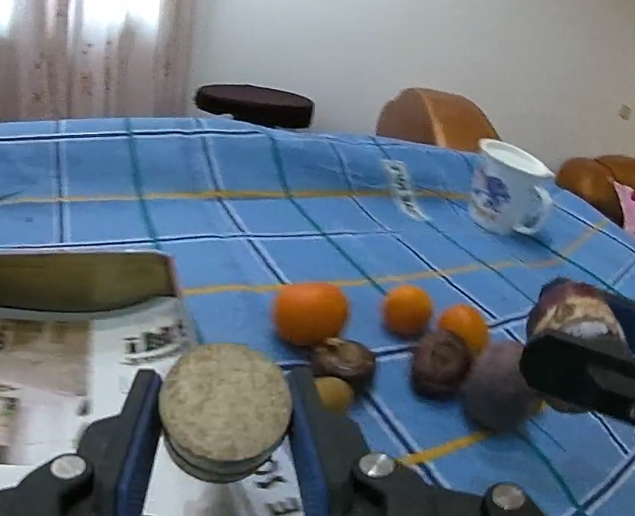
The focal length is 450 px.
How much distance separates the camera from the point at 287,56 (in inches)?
93.95

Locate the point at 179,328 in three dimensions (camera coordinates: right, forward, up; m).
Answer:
(-0.076, 0.238, -0.039)

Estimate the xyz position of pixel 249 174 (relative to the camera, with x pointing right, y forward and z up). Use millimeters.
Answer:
(-69, 455, 87)

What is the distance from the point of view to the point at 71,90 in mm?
1363

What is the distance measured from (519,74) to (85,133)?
262.8 centimetres

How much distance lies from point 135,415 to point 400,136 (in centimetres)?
181.2

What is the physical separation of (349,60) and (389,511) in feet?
8.54

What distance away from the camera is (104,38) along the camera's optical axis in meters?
1.50

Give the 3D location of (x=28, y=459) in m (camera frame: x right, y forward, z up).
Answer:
(-0.121, 0.150, -0.089)

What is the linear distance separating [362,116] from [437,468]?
2.50 m

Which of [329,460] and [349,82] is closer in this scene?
[329,460]

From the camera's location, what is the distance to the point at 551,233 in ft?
1.76

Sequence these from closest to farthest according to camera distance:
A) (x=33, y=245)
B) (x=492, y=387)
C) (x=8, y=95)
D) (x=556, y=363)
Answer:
(x=556, y=363)
(x=492, y=387)
(x=33, y=245)
(x=8, y=95)

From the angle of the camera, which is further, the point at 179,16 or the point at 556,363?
the point at 179,16

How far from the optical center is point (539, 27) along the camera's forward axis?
2200 millimetres

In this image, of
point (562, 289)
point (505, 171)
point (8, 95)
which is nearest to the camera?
point (562, 289)

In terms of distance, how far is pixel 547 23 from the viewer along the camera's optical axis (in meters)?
2.18

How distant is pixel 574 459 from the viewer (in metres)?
0.22

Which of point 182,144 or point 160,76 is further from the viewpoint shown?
point 160,76

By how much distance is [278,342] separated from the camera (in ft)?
0.87

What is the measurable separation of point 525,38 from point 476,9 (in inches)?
13.84

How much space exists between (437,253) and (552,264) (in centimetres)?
17.8

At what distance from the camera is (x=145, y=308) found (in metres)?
0.25
